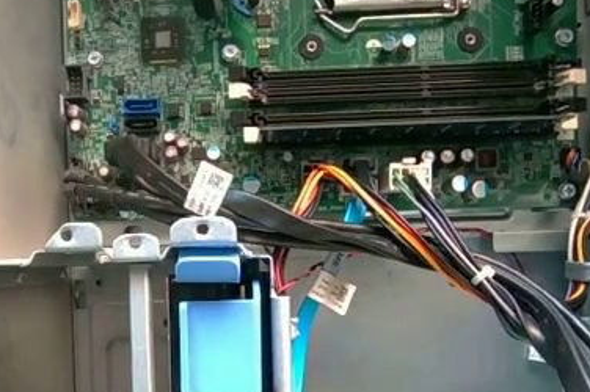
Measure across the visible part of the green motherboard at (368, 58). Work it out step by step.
Real size ≈ 24.2 cm
Edges: (66, 58), (576, 58)
Size in the image = 576 − 66 = 510 px
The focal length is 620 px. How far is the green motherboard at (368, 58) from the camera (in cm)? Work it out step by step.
Distance from the camera = focal length × real size ÷ size in the image = 620 × 24.2 ÷ 510 = 29.4 cm
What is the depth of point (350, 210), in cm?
26.1
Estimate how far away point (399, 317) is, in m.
0.317
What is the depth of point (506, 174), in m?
0.294
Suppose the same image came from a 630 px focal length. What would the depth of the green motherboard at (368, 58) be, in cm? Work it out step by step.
Distance from the camera = focal length × real size ÷ size in the image = 630 × 24.2 ÷ 510 = 29.9 cm
